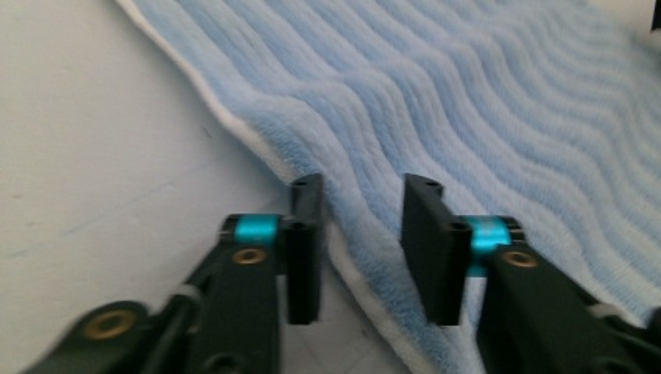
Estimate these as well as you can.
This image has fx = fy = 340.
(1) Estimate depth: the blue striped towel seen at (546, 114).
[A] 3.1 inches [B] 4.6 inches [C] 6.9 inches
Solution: [C] 6.9 inches
